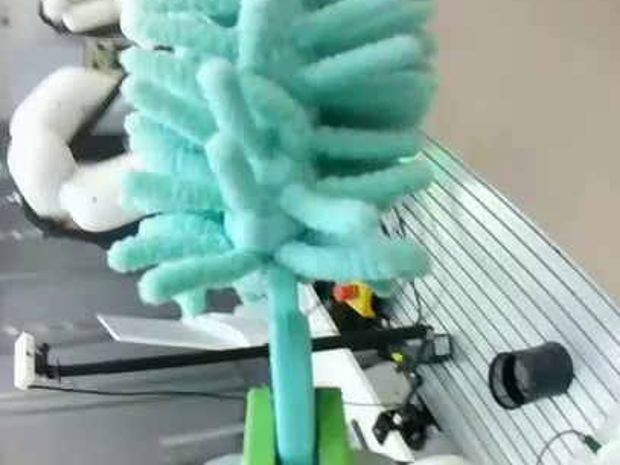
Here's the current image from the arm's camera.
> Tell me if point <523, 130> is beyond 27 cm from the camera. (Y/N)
Y
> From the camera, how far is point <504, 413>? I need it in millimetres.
809 mm, roughly.
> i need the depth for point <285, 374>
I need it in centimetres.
Approximately 12.1 cm.
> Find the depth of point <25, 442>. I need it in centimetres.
Estimated at 266.0 cm.
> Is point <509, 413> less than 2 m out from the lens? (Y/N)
Y
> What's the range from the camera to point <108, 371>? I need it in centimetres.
Roughly 64.7 cm.
